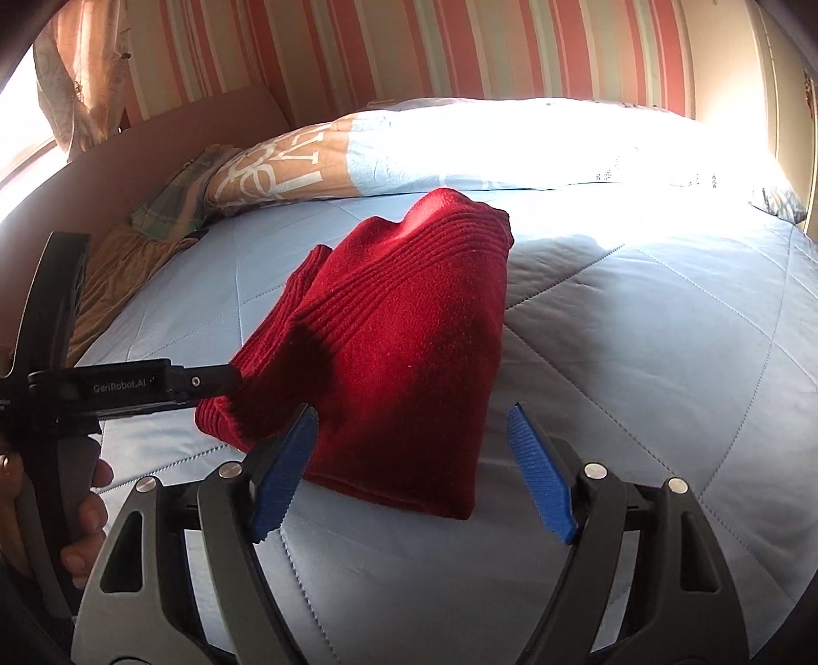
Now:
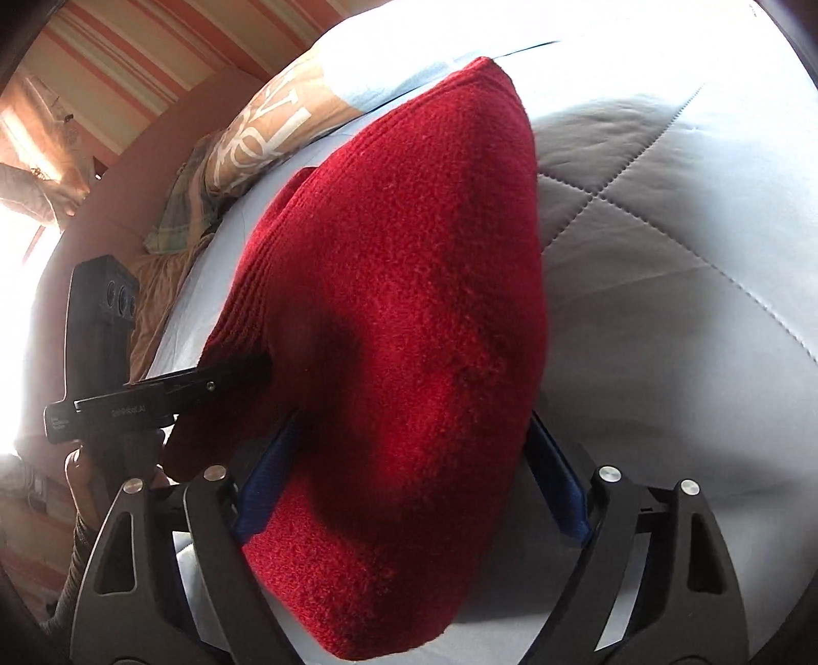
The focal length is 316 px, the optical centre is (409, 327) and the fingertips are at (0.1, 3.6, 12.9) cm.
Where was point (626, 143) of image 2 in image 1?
[563, 266]
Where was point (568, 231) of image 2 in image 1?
[504, 314]
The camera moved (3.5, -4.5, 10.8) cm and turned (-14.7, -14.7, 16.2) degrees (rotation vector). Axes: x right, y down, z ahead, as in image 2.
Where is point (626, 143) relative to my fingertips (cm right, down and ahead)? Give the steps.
Same point in image 1: (563, 266)
Lens distortion: too large to triangulate
Depth ~ 13.9 cm
Right of the camera ~ 13.7 cm
Down from the camera ~ -11.7 cm
From the fingertips = (right, down, depth) - fingertips = (13.7, -11.7, 13.9) - (0.1, 3.6, 12.9) = (13.6, -15.3, 1.0) cm
Would closing now pinch that exact spot? no
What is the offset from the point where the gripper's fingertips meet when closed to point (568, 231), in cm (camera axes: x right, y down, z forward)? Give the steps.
Same point in image 1: (504, 314)
Lens distortion: too large to triangulate
Depth ~ 13.6 cm
Right of the camera ~ 7.8 cm
Down from the camera ~ -4.7 cm
From the fingertips = (right, down, depth) - fingertips = (7.8, -4.7, 13.6) - (0.1, 3.6, 12.9) = (7.7, -8.3, 0.7) cm
Would closing now pinch that exact spot? no
